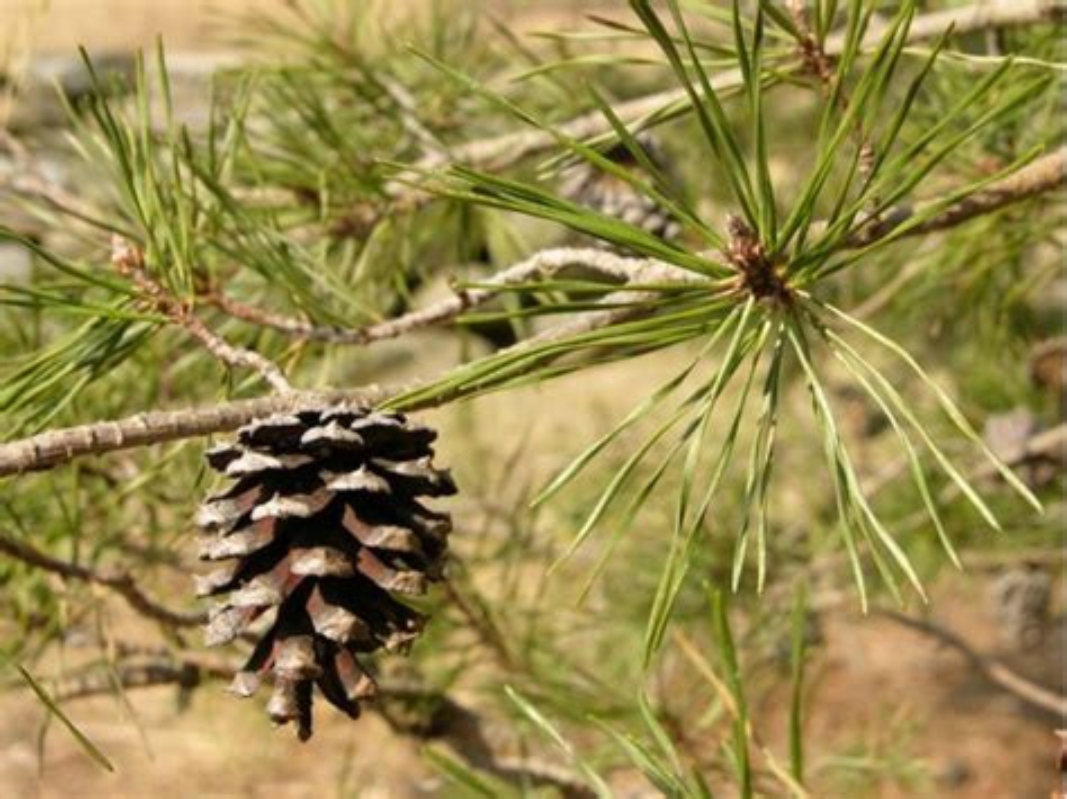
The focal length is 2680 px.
range to the pine cone at column 323, row 550: 474 mm
the pine cone at column 323, row 550 - width: 44 mm
